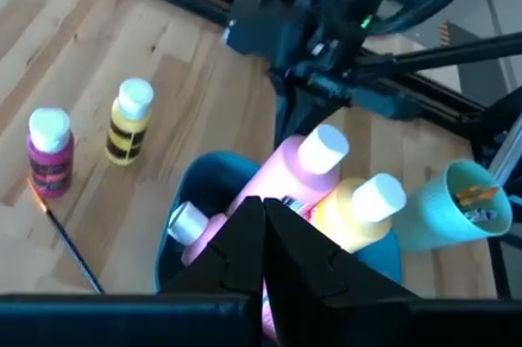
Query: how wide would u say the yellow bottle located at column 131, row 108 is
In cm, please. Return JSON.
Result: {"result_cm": 3.1}
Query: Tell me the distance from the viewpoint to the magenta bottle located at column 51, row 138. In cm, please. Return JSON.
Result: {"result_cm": 27.1}
